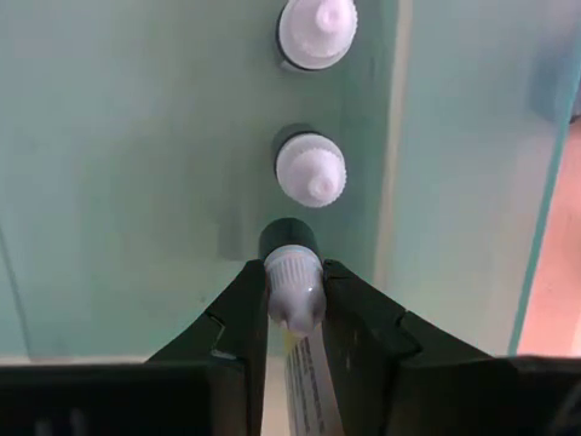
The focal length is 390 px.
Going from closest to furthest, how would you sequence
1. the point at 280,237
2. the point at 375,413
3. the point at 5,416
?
1. the point at 5,416
2. the point at 375,413
3. the point at 280,237

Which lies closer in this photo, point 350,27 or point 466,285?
point 350,27

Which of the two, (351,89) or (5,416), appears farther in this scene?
(351,89)

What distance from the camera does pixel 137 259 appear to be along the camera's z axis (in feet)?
0.461

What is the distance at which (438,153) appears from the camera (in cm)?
13.7

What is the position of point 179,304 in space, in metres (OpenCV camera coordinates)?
(-0.042, 0.033, 0.147)

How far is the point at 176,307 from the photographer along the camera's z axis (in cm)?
14.8

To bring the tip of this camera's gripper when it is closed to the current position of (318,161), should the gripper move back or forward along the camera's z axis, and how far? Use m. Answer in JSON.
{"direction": "back", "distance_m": 0.020}

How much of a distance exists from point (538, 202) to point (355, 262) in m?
0.068

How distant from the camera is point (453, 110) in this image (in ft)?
0.437

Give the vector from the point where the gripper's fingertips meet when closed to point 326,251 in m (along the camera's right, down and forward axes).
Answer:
(0.010, -0.006, 0.035)

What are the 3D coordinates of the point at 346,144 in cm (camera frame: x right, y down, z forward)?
(1.9, -2.5, 13.4)

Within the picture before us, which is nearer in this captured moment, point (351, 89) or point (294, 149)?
point (294, 149)

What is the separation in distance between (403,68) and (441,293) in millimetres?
84

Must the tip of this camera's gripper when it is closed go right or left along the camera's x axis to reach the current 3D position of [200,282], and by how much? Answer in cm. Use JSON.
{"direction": "left", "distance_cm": 3.6}

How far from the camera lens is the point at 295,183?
9.3cm

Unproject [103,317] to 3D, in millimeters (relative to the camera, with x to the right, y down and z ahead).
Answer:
(-72, 38, 147)

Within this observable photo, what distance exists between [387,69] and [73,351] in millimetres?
156

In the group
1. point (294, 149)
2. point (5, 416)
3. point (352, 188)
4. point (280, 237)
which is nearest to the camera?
point (5, 416)

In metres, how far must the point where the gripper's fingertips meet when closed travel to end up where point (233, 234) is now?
0.040

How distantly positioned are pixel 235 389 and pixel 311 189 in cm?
5.6

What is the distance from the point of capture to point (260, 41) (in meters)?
0.121

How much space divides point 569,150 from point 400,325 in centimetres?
11.1

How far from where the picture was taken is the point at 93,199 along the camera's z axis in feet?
0.434

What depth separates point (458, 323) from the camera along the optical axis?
0.160 metres

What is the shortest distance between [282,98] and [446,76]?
0.174ft

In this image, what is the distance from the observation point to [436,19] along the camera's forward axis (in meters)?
0.124
